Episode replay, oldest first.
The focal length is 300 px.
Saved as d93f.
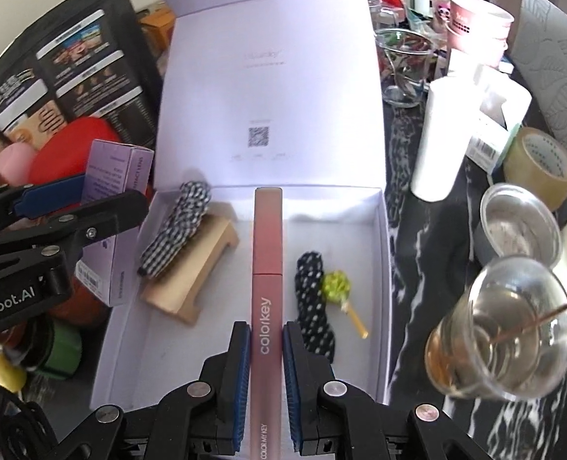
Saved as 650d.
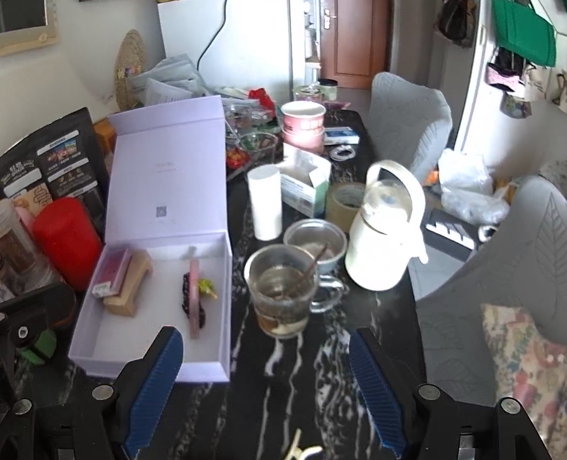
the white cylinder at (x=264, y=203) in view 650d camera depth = 49.2cm
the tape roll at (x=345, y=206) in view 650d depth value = 53.5cm
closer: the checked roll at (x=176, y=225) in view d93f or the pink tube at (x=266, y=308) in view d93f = the pink tube
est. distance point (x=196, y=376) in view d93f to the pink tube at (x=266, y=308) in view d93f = 16.7cm
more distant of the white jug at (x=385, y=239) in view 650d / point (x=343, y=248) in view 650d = point (x=343, y=248) in view 650d
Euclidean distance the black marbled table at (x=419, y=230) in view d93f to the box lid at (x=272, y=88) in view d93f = 19.9cm
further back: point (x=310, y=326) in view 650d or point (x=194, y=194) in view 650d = point (x=194, y=194) in view 650d
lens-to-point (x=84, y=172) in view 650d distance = 44.7cm
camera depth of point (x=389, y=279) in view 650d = 43.2cm
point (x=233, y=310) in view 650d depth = 43.6cm
